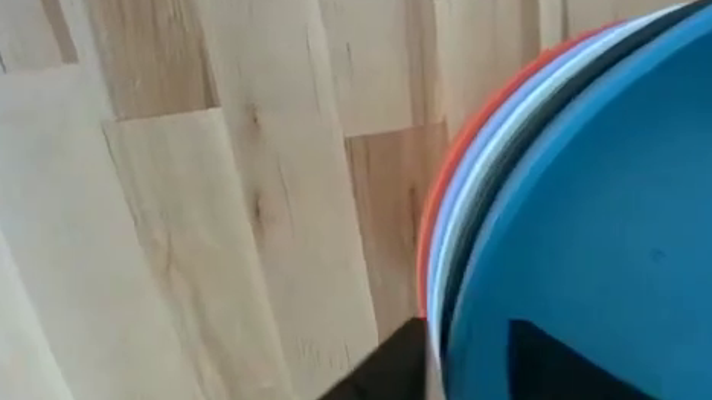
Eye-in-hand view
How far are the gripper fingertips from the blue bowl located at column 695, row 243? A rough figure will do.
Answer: roughly 0.07 meters
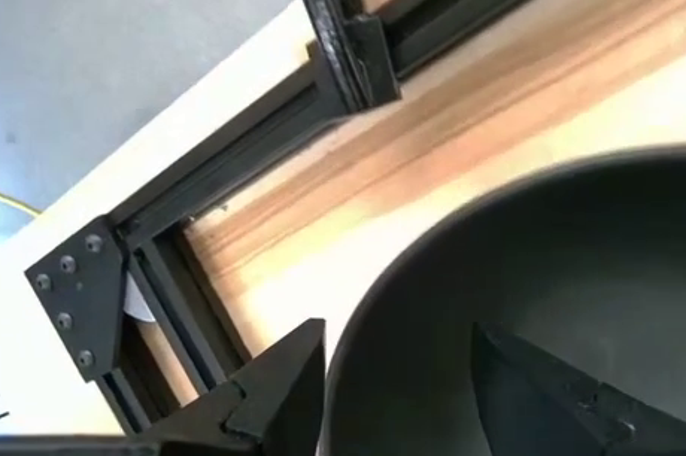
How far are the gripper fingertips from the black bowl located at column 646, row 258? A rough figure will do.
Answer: roughly 0.08 meters
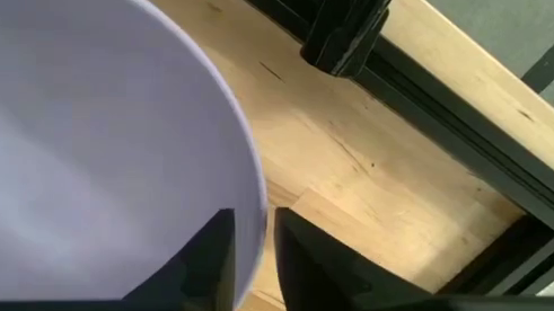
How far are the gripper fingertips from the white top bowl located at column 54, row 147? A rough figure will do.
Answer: roughly 0.09 meters
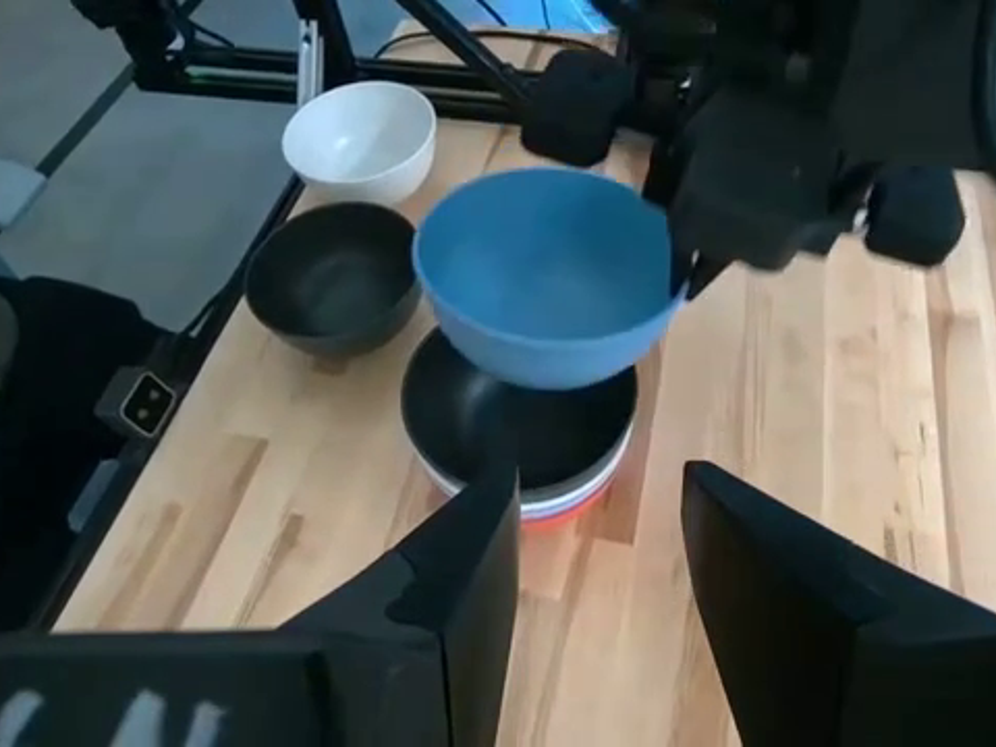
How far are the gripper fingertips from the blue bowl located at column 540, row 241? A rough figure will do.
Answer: roughly 0.31 meters
